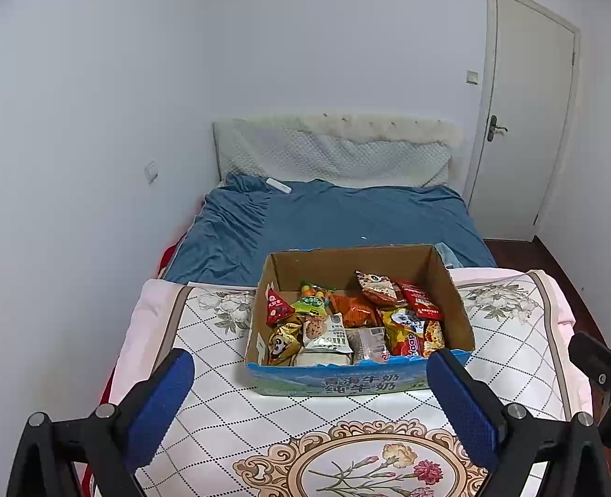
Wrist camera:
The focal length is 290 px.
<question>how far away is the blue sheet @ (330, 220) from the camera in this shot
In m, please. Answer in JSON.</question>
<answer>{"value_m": 1.41}</answer>
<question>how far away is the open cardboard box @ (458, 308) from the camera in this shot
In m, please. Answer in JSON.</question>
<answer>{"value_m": 0.41}</answer>
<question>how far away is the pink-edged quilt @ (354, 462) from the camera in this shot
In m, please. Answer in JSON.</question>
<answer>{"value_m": 0.32}</answer>
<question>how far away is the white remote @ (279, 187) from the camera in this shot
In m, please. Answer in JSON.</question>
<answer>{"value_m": 1.66}</answer>
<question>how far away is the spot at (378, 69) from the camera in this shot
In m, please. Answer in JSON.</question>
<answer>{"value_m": 1.38}</answer>
